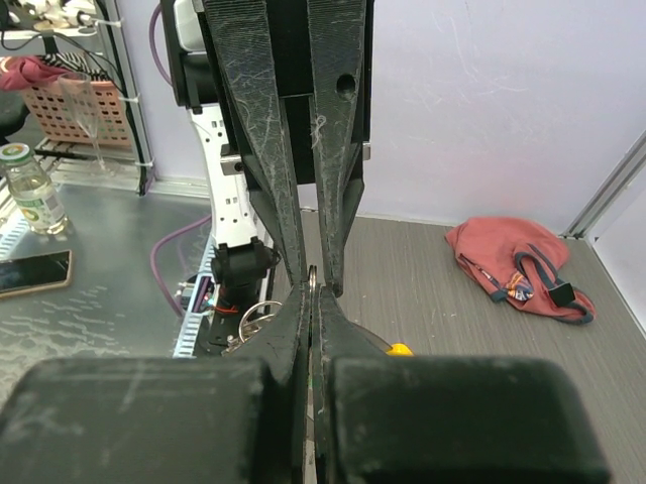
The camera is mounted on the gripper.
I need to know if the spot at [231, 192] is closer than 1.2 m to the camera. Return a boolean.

True

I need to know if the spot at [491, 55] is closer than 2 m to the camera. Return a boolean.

True

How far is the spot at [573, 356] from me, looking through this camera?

Roughly 0.68 m

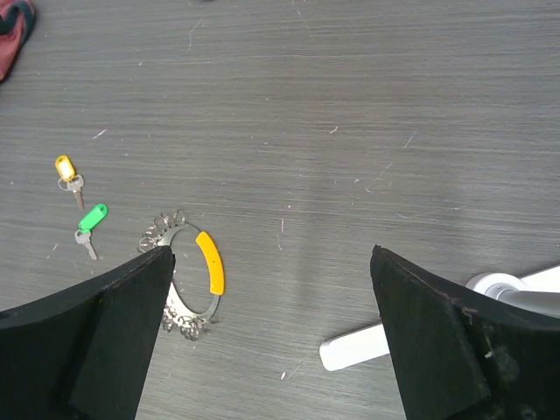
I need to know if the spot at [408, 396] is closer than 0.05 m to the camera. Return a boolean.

False

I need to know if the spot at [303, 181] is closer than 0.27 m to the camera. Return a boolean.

False

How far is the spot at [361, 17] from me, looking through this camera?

Roughly 0.46 m

